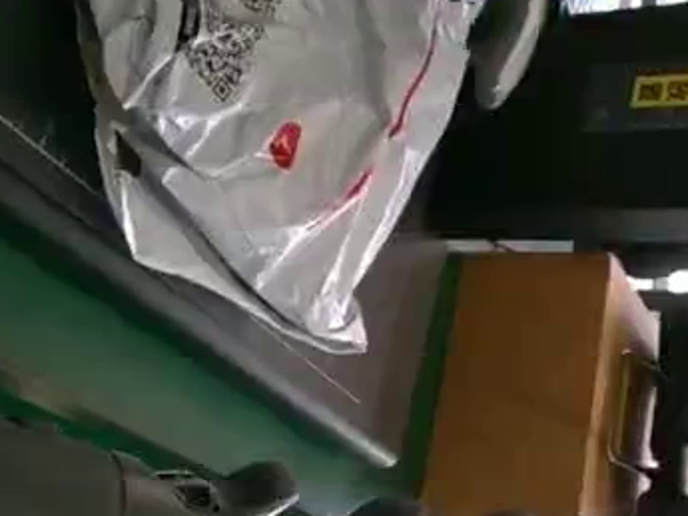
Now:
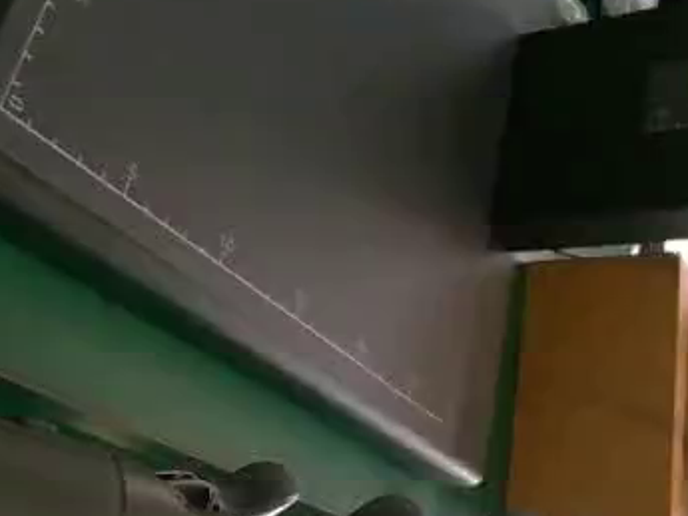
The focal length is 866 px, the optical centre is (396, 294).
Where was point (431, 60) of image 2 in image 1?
hidden
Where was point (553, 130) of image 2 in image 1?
[495, 123]
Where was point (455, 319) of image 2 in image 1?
[383, 302]
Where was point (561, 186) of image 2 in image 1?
[498, 179]
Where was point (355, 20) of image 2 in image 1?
out of view
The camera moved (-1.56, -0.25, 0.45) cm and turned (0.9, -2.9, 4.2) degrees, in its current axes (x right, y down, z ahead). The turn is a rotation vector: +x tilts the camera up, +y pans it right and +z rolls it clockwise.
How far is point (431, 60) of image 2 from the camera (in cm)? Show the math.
Match in image 1: hidden, so can't triangulate
Depth by eye ≈ 47.4 cm
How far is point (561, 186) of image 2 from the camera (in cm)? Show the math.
Match in image 1: (498, 179)
Lens distortion: small
With the camera's turn undone = (498, 179) rotated by (-0.9, 2.9, -4.2) degrees = (534, 183)
Shift in x = 534 − 561 = -27 px
Pixels from centre = 534 − 396 = 138 px
Depth = (focal length × move right − pixels from centre × move ahead) / shift = (866 × (-1.56) − 138 × 0.45) / (-27) = (-1350.96 − 62.1) / (-27) = -1413.06 / (-27) = 52.3 cm
